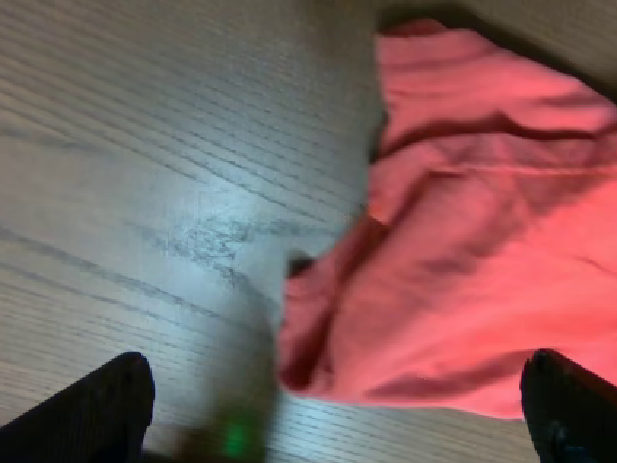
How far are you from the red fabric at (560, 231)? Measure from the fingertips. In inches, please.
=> 7.8
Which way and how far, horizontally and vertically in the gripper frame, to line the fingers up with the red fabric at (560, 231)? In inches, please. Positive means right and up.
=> [4.7, -2.0]
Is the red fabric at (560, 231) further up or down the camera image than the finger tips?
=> up
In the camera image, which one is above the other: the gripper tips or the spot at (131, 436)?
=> the gripper tips
